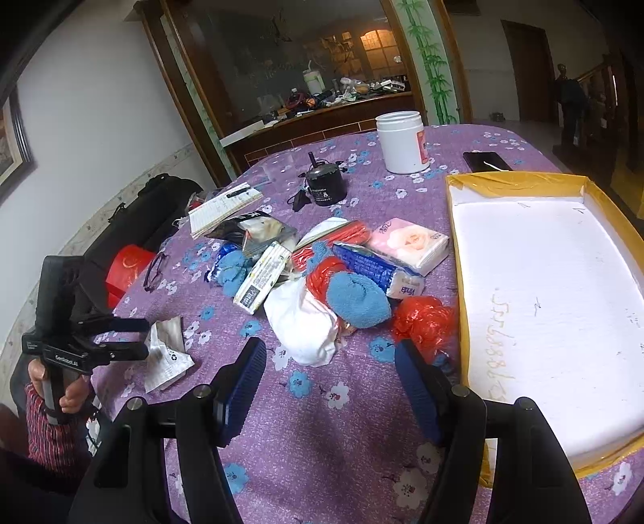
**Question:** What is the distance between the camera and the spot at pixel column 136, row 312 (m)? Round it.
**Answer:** 0.36 m

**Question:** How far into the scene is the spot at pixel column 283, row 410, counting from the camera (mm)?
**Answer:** 169 mm

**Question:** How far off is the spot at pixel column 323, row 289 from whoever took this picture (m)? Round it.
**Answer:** 0.19 m

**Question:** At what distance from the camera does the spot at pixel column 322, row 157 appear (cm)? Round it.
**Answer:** 60 cm

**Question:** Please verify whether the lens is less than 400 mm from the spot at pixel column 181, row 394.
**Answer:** yes

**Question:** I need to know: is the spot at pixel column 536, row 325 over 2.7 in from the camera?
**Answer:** yes

